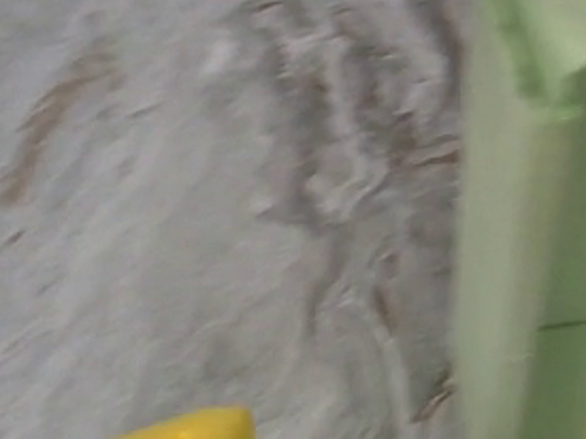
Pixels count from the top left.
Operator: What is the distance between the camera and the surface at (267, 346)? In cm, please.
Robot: 20.0
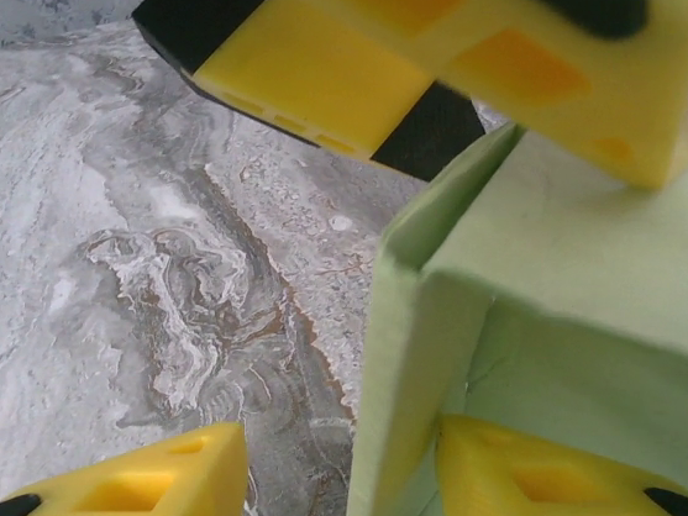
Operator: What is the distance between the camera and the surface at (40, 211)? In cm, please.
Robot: 22.3
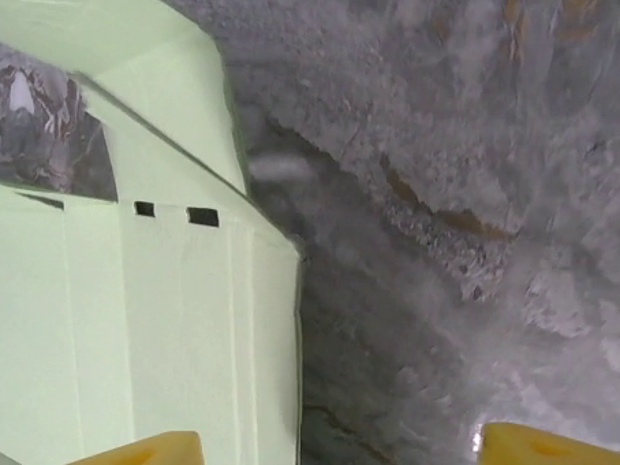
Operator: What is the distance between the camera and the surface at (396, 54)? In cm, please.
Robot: 13.5
